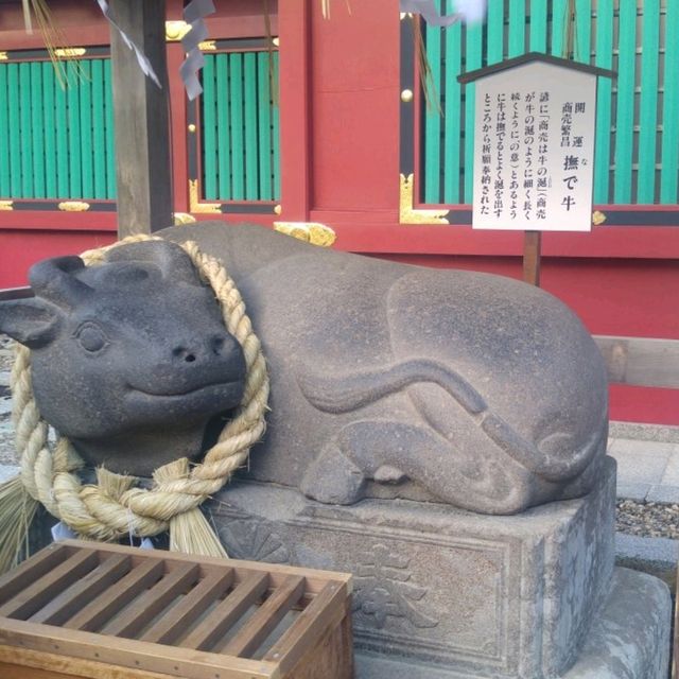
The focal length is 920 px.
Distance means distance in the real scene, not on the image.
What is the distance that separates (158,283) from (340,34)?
3328 millimetres

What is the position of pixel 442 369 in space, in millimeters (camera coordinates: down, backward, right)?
(54, -1638, 184)

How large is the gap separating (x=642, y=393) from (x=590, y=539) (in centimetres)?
290

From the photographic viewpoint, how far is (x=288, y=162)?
4.93 m

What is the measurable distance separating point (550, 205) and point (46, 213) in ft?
13.1

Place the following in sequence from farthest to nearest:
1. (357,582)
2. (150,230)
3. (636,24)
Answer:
(636,24) > (150,230) > (357,582)

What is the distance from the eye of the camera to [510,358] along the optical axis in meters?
1.64

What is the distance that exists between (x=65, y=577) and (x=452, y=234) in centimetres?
337

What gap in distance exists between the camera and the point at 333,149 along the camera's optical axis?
16.0 ft

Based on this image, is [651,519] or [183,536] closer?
[183,536]

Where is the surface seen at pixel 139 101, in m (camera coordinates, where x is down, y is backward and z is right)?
(-0.74, -2.87, -0.62)

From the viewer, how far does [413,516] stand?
1.66 meters

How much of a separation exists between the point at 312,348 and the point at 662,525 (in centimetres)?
203

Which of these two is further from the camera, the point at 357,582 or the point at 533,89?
the point at 533,89

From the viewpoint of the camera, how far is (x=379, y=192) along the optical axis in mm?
4801

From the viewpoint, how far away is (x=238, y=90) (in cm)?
545

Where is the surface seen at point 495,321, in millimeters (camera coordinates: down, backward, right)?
(-32, -1700, 289)

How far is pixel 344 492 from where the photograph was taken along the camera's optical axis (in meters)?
1.70

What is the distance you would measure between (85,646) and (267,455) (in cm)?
60

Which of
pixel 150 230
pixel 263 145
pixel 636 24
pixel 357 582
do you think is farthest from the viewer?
pixel 263 145

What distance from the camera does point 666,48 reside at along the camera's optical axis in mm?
4203

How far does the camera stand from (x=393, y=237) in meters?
4.74

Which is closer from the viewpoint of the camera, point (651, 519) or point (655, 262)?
point (651, 519)
